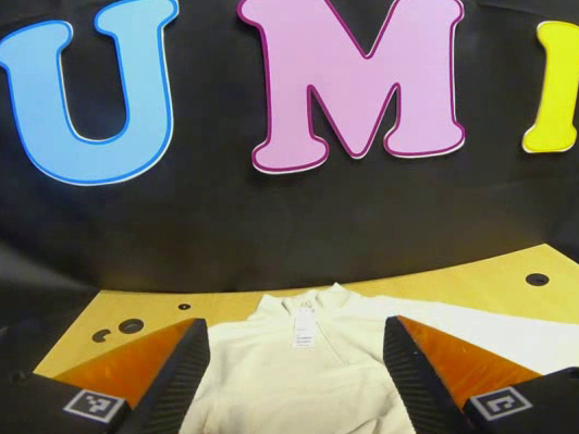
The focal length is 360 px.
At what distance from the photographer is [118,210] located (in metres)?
0.556

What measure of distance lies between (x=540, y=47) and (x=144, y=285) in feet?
3.134

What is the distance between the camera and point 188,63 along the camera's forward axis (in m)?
0.430

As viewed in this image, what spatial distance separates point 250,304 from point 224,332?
0.324 feet

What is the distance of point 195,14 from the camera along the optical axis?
394mm

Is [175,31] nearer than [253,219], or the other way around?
[175,31]

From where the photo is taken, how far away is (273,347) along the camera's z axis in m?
0.560

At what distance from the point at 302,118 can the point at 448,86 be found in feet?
0.801

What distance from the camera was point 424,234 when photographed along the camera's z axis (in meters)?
0.639

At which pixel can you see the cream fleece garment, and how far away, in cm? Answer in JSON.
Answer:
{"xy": [308, 400], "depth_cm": 43.3}

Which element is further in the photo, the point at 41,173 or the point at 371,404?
the point at 41,173

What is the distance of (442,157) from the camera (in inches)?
21.31

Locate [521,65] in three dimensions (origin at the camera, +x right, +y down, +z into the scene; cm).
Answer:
(41.0, -28.3, 45.3)

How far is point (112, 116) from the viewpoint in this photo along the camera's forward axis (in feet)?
1.493

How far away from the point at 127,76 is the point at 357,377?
604 millimetres

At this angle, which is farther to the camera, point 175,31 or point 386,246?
point 386,246

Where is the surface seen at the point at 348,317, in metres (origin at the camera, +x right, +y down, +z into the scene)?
(0.108, 0.213, 0.617)

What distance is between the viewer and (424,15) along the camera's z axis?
1.335 ft
